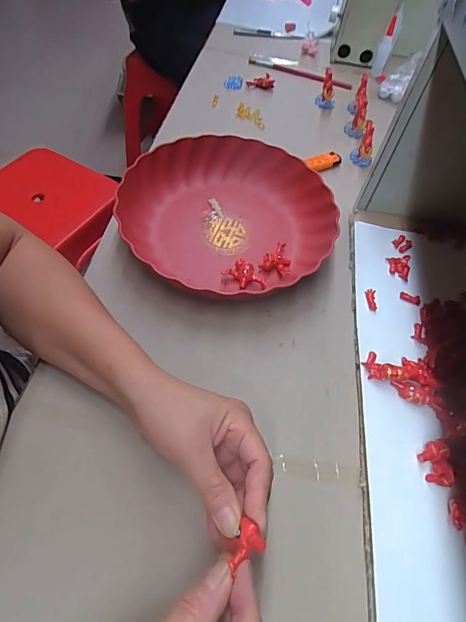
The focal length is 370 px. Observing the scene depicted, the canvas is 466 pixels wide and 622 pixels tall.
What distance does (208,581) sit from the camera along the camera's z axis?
0.212m

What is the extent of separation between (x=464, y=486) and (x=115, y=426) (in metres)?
0.293

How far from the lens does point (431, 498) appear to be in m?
0.297

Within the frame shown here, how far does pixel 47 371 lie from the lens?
0.348 m

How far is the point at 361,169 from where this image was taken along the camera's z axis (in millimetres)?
561

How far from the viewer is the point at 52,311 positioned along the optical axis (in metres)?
0.319

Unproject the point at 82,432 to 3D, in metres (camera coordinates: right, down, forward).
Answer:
(-0.131, 0.105, 0.319)

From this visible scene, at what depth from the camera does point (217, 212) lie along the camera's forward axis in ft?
1.565

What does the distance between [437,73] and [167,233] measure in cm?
31.6

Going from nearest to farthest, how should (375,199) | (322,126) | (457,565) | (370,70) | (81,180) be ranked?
(457,565) → (375,199) → (322,126) → (370,70) → (81,180)

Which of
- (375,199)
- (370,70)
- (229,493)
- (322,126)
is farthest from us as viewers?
(370,70)

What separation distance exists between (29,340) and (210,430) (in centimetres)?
18.7

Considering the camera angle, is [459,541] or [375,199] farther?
[375,199]

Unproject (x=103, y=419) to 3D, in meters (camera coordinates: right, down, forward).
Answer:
(-0.114, 0.095, 0.324)

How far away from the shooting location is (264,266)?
43.0 cm

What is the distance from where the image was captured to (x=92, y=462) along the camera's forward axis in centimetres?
31.3

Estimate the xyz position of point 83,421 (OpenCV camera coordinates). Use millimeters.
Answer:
(-131, 97, 322)

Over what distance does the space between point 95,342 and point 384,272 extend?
32.1 cm

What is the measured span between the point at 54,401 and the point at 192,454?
0.511 feet

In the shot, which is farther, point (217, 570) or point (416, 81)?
point (416, 81)

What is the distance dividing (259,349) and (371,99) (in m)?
0.599

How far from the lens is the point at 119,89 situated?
6.680ft

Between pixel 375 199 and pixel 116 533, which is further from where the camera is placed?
pixel 375 199
